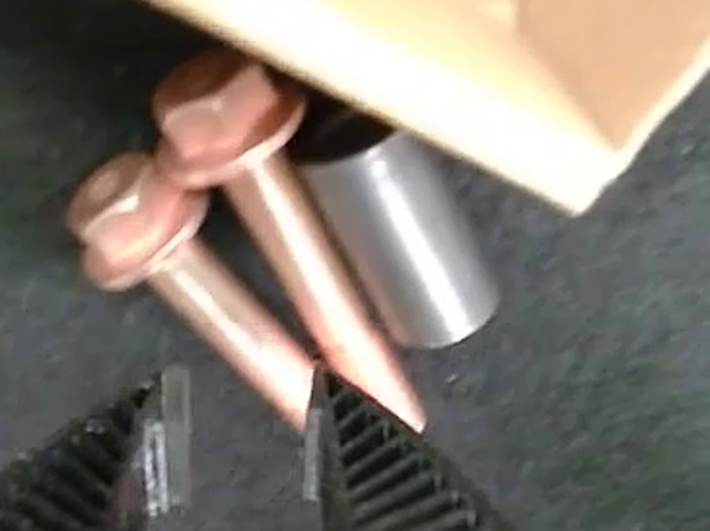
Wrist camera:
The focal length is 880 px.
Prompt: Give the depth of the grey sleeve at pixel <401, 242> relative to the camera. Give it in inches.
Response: It's about 4.4 inches away.

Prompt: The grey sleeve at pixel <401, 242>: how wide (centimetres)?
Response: It measures about 1.6 centimetres.

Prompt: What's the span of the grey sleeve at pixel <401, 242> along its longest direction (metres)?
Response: close to 0.036 metres

